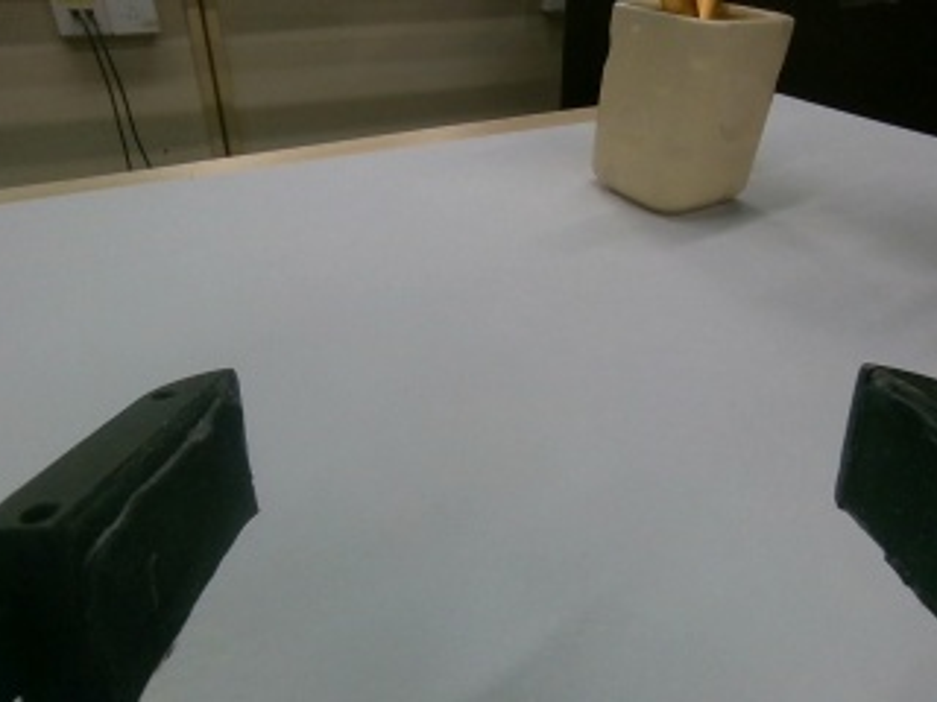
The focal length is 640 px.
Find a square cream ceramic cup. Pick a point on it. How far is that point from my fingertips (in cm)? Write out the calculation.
Where the fingertips would meet: pixel (535, 393), depth ≈ 11.4 cm
Square cream ceramic cup: pixel (692, 68), depth ≈ 33.8 cm
Forward = object depth − fingertip depth = 33.8 − 11.4 = 22.4 cm
Right of the fingertips ≈ 10.3 cm
Down from the fingertips ≈ -15.9 cm
Straight-line distance = √(forward² + right² + down²) = √(22.4² + 10.3² + (-15.9)²) = 29.3 cm
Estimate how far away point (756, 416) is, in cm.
23.8
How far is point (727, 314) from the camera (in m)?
0.298
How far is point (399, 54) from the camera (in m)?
1.572
